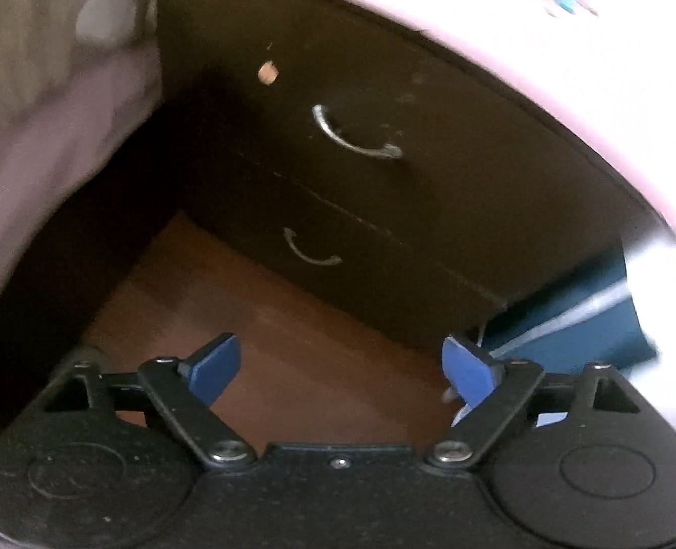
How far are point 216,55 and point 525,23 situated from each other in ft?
1.130

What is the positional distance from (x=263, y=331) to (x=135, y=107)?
0.372 metres

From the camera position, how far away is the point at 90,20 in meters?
0.248

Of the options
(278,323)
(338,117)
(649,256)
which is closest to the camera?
(649,256)

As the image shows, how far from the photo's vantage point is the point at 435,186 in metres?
0.394

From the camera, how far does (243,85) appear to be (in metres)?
0.389

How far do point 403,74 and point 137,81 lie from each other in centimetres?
31.0

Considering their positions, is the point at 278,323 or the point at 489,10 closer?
the point at 489,10

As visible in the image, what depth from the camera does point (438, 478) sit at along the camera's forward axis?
5.2 cm

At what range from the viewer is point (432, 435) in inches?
22.13

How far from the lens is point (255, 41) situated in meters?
0.331

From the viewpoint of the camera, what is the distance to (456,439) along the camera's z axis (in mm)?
62

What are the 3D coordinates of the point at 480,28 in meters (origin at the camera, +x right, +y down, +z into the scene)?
(0.118, -0.203, 0.247)

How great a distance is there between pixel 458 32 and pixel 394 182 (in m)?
0.197

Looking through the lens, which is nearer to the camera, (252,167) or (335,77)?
(335,77)

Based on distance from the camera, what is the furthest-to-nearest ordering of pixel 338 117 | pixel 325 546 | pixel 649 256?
pixel 338 117 → pixel 649 256 → pixel 325 546

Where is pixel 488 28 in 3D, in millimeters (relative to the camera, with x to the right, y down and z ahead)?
(127, -207, 251)

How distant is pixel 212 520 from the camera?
4.1 centimetres

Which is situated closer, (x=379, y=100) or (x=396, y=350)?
(x=379, y=100)

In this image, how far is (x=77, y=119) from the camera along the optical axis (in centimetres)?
30.7

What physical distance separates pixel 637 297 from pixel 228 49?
49.3 cm

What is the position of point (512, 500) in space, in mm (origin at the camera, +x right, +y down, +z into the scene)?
(25, 34, 44)

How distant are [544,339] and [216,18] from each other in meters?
0.516
